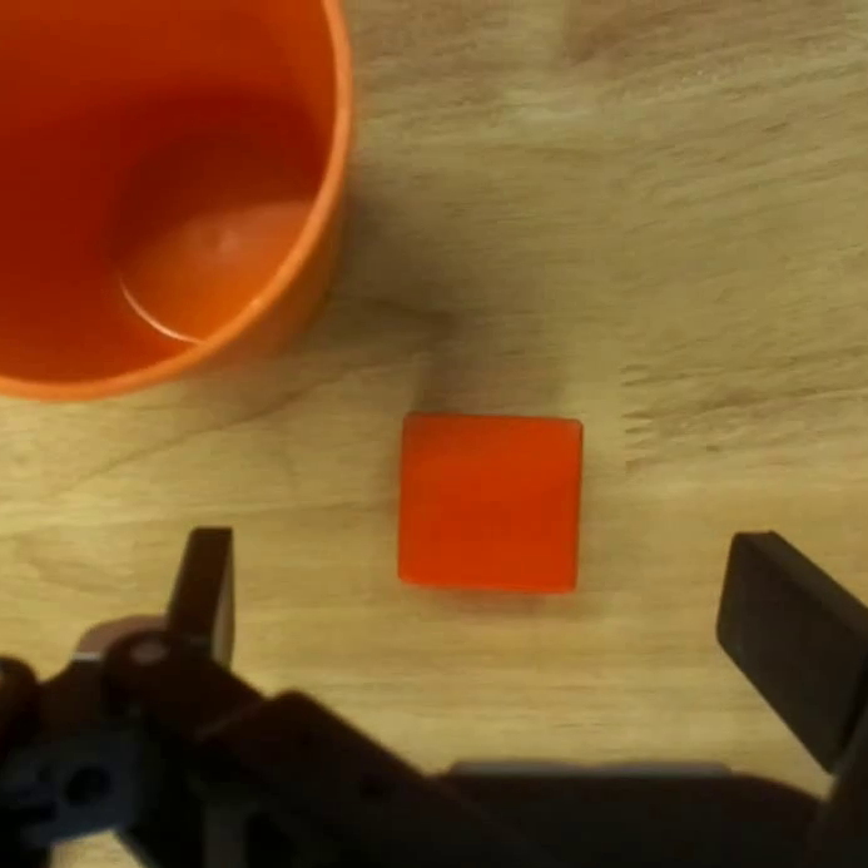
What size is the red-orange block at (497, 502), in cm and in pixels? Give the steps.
True size ≈ 3.3 cm
Opposite edges: (399, 499), (578, 506)
Size in the image = sqrt((578 - 399)^2 + (506 - 499)^2) = 179 px
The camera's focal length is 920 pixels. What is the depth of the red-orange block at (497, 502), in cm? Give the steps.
Depth = focal length * true size / size in the image = 920 * 3.3 / 179 = 17.0 cm
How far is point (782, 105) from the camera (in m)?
0.19
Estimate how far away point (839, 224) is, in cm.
18.5
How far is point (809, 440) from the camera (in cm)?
18.7
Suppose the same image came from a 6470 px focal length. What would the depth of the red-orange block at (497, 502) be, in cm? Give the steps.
Depth = focal length * true size / size in the image = 6470 * 3.3 / 179 = 119.3 cm
